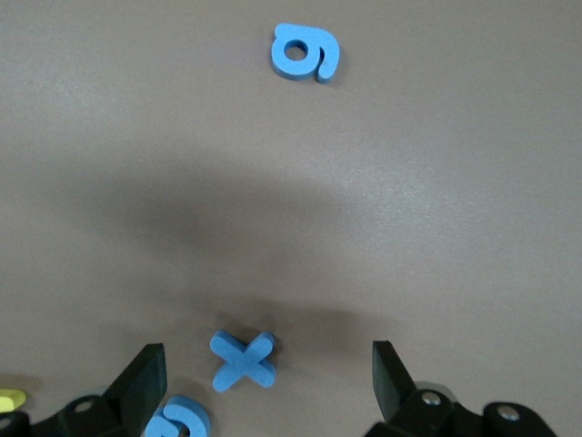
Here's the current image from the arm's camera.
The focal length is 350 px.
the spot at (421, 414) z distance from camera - 3.8 in.
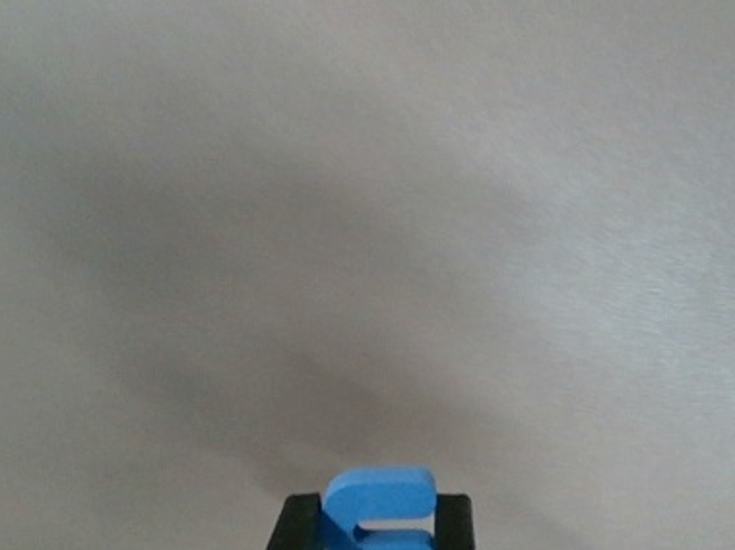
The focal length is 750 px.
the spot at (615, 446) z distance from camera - 7.8 in.
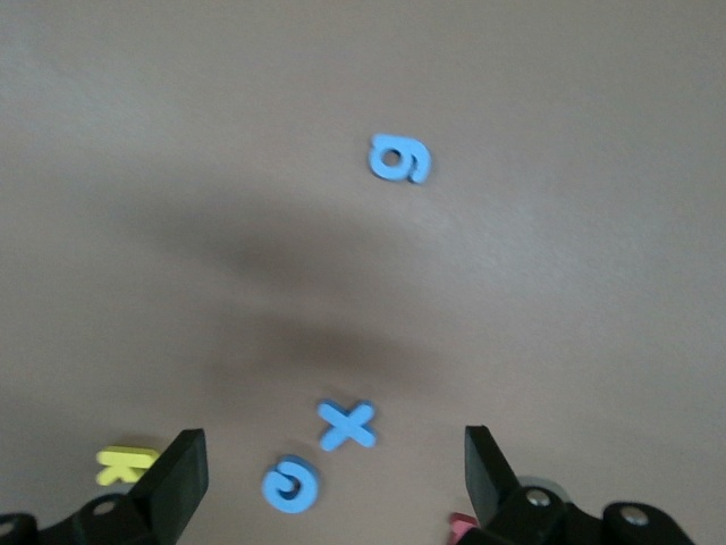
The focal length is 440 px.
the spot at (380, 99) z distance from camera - 9.6 in.
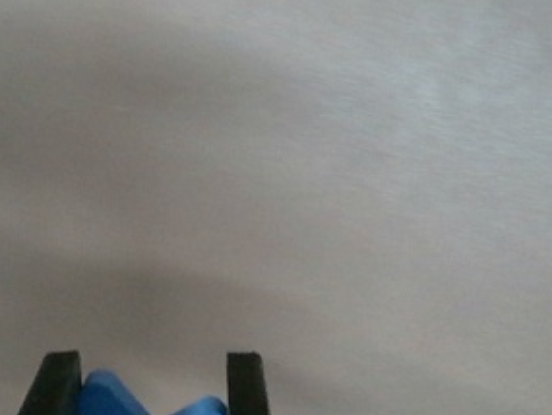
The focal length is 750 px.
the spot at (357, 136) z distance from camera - 8.0 in.
